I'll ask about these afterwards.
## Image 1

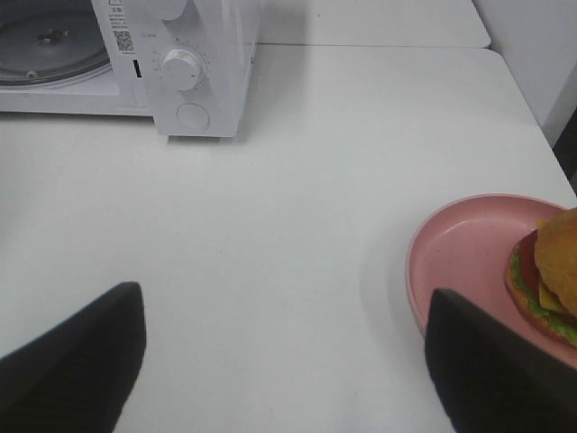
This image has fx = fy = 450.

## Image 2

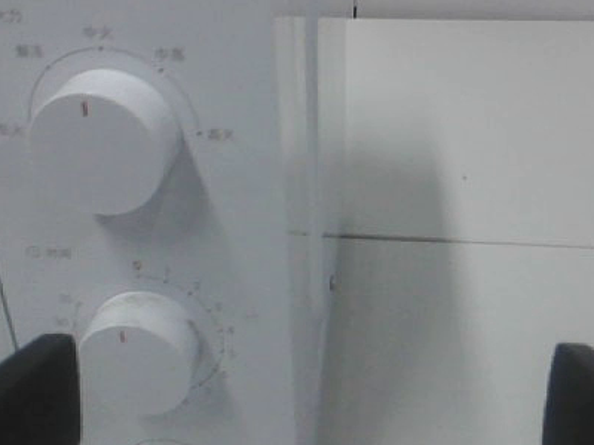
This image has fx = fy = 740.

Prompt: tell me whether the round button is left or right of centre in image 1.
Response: left

